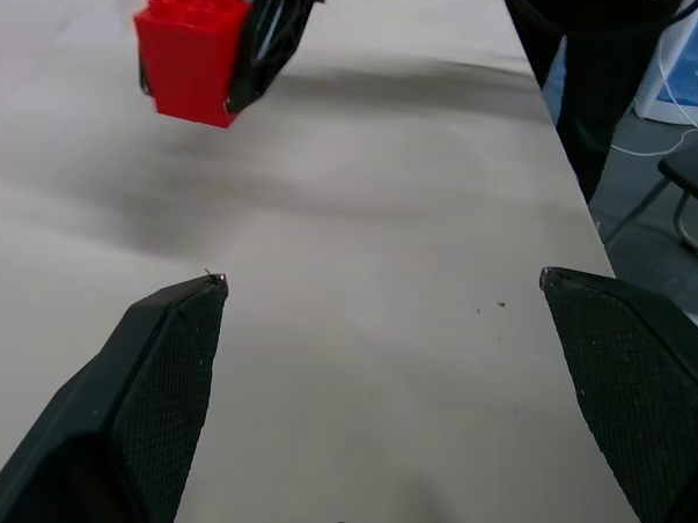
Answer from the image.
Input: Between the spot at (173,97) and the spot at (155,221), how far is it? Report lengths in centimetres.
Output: 7.2 cm or so.
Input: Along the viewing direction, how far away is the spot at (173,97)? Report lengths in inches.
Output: The spot at (173,97) sits about 6.5 in away.
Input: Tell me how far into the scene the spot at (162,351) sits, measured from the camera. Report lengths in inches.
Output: It's 2.7 in away.
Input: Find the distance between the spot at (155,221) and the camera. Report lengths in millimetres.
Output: Somewhere near 218 mm.
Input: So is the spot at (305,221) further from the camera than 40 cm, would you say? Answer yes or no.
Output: no
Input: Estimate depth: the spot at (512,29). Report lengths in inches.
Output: About 17.5 in from the camera.
